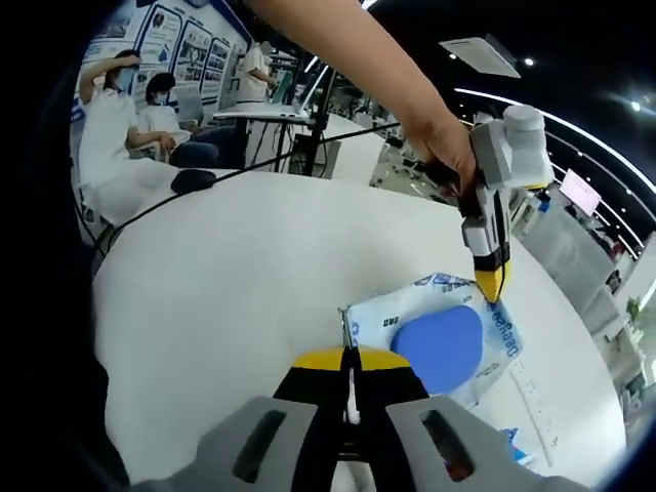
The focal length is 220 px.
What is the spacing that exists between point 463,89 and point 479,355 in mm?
5764

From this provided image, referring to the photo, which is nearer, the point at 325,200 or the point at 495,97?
the point at 325,200

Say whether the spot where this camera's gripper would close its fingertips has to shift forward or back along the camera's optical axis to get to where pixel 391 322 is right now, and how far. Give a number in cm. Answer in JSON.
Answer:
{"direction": "forward", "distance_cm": 3.2}

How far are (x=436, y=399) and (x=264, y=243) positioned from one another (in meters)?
0.291

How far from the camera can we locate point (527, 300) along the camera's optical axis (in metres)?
0.379

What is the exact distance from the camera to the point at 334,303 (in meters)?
0.253

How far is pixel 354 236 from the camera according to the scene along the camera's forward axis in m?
0.378

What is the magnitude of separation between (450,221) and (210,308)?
62.0 centimetres

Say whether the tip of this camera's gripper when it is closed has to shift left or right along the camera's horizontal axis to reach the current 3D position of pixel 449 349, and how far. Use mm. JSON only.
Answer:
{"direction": "right", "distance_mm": 80}

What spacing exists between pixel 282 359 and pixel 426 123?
10.33 inches

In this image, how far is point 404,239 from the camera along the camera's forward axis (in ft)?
1.377

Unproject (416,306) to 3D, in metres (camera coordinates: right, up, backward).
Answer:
(0.062, -0.048, -0.175)

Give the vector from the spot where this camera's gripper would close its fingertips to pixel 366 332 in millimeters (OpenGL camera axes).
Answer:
(5, -4, -22)

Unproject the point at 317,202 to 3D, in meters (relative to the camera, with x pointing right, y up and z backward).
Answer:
(-0.056, 0.100, -0.440)

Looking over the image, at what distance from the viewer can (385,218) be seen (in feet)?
1.537

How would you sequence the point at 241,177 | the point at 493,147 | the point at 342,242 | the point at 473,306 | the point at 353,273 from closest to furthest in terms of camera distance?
the point at 493,147, the point at 473,306, the point at 353,273, the point at 342,242, the point at 241,177

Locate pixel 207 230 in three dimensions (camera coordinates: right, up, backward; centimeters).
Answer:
(-20.9, 3.1, -28.3)

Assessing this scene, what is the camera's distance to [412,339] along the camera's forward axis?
0.513ft

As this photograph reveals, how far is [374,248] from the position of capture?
36.6cm

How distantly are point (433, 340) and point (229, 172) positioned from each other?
0.528 meters

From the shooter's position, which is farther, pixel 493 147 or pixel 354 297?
pixel 354 297

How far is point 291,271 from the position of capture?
0.274 metres

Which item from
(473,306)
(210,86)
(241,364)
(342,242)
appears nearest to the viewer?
(241,364)

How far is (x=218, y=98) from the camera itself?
309.9 centimetres

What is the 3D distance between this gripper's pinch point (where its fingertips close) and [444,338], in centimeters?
8.5

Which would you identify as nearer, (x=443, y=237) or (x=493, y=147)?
(x=493, y=147)

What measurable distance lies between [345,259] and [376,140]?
6.133 feet
